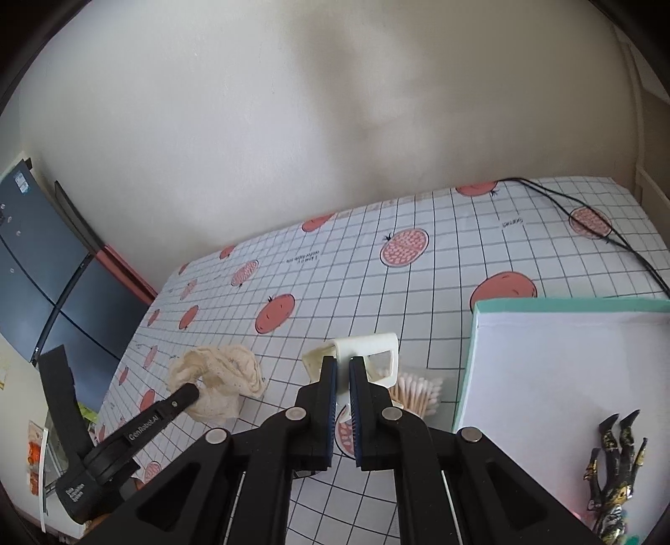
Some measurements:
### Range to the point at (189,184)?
The camera is separated from the point at (189,184) by 58.7 cm.

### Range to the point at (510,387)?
The camera is separated from the point at (510,387) by 15.8 cm.

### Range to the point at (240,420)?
The camera is separated from the point at (240,420) by 26.6 cm.

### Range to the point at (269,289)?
The camera is separated from the point at (269,289) by 41.1 cm.

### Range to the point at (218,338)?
The camera is separated from the point at (218,338) by 39.6 cm.

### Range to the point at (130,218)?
The camera is separated from the point at (130,218) by 82.3 cm.

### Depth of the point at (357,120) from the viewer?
From the viewpoint of this photo, the point at (357,120) is 36.4 cm away.

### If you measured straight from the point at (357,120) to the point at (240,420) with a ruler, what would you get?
The real-world distance between the point at (357,120) and the point at (240,420) is approximately 47.8 cm.

